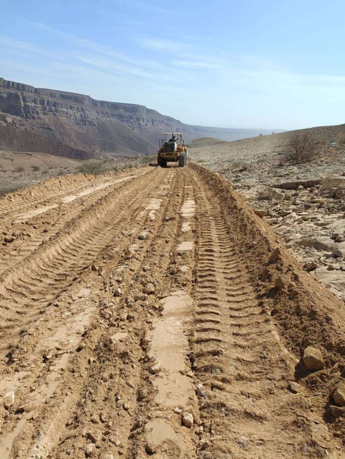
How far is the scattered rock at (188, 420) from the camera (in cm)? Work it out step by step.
Edge pixels: (187, 412), (187, 428)
True size ≈ 12.6 cm
Size in pixels = 428 − 412 = 16 px
Focal length ≈ 340 px
Distance from the camera = focal length × true size / size in pixels = 340 × 12.6 / 16 = 267.8 cm
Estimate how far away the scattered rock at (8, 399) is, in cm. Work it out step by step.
Edge pixels: (2, 403), (14, 393)
True size ≈ 14.2 cm
Size in pixels = √((14 − 2)² + (403 − 393)²) = 16 px
Distance from the camera = focal length × true size / size in pixels = 340 × 14.2 / 16 = 301.8 cm
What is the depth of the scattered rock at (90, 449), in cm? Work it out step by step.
Edge pixels: (90, 443), (90, 457)
True size ≈ 10.1 cm
Size in pixels = 457 − 443 = 14 px
Distance from the camera = focal length × true size / size in pixels = 340 × 10.1 / 14 = 245.3 cm
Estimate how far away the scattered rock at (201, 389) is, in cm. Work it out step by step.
Edge pixels: (198, 383), (203, 397)
True size ≈ 13.0 cm
Size in pixels = √((203 − 198)² + (397 − 383)²) = 15 px
Distance from the camera = focal length × true size / size in pixels = 340 × 13.0 / 15 = 294.7 cm
